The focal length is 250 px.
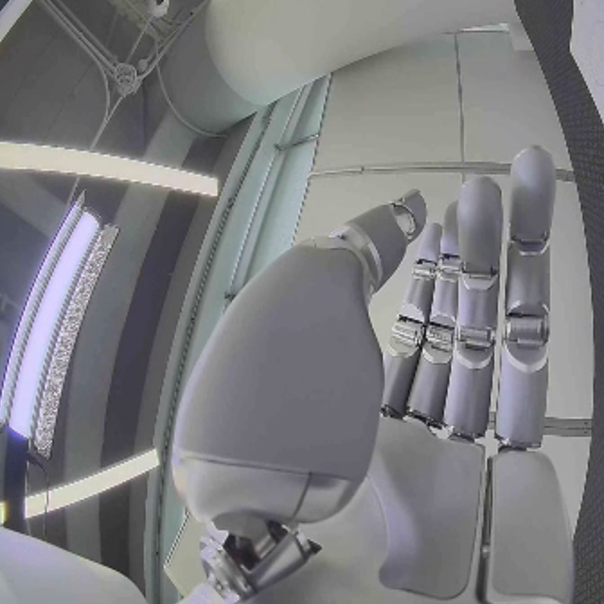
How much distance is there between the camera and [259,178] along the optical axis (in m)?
1.95

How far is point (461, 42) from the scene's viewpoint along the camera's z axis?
1.00m

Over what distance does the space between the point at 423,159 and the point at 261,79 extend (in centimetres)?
111.8

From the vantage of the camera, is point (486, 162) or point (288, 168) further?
point (288, 168)

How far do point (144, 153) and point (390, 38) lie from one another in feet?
5.49

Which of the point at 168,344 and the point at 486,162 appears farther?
the point at 168,344

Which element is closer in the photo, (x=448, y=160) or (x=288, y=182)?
(x=448, y=160)

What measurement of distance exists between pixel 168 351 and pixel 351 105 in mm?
1696

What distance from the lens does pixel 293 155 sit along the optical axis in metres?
1.90

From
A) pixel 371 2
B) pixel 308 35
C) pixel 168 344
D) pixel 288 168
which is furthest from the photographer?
pixel 288 168

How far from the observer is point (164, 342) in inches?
57.61

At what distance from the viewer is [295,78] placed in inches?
51.48

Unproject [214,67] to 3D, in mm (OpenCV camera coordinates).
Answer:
(-635, -1180, 1278)

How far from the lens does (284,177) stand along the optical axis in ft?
6.17

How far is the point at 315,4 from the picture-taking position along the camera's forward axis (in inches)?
34.03

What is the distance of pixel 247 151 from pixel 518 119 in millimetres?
1882

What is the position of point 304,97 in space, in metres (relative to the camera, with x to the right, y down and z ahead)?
(-0.042, -1.615, 2.112)

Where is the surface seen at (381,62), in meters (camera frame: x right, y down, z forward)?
(0.499, -1.358, 1.319)

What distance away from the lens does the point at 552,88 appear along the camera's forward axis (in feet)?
0.67

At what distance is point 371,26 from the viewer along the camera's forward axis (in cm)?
89.9

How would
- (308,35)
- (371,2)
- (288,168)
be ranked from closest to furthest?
(371,2), (308,35), (288,168)

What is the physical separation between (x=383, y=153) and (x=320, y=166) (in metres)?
0.39

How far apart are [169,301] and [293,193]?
1065 millimetres
